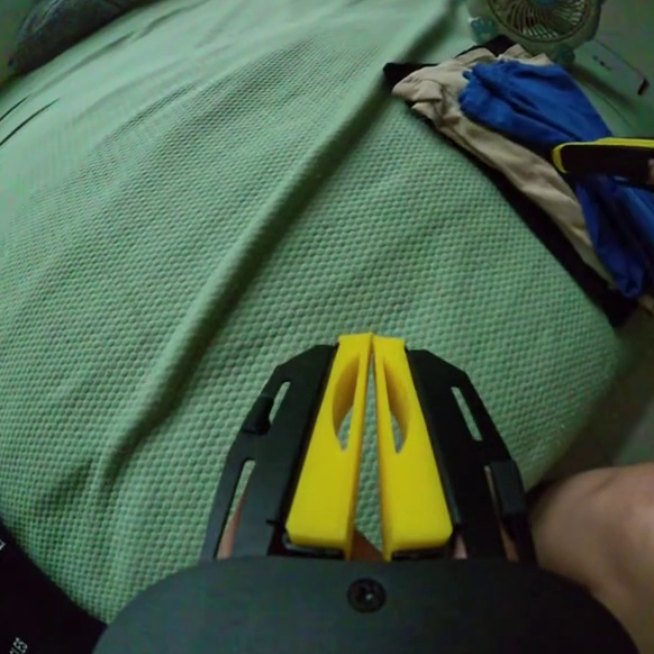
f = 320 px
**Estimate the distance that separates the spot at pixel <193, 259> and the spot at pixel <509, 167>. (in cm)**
Approx. 37.8 cm.

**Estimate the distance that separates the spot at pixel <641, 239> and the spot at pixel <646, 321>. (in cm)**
Approx. 12.6 cm.

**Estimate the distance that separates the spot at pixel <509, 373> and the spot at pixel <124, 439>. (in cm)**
Approx. 39.1 cm.

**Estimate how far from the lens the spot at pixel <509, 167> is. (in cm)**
Approx. 31.8 cm.

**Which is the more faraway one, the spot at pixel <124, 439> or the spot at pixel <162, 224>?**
The spot at pixel <162, 224>.

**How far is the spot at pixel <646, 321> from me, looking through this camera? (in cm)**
Approx. 29.8 cm.

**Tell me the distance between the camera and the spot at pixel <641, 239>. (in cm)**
Approx. 26.2 cm.

